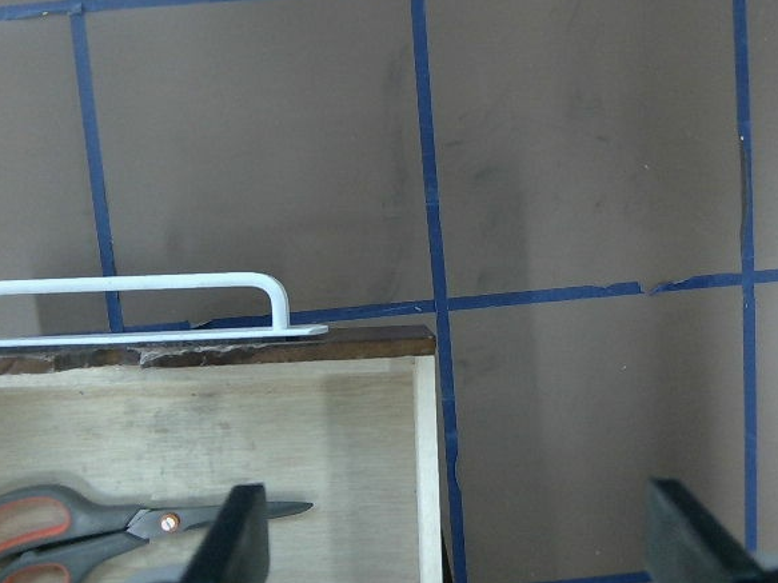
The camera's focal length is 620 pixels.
Where is the scissors left-right relative to the gripper fingers, and how far?
With respect to the gripper tips, the lateral displacement of the scissors is 9.2 inches to the left.

fingertips to the scissors, forward component along the tool axis only?
In the gripper's forward direction, the gap from the tips to the scissors measures 7.6 inches.

For the scissors, give the up-or-down offset from the gripper's boresight in the wrist image.
The end-effector-frame vertical offset from the gripper line to the scissors comes out to 4.3 inches down.

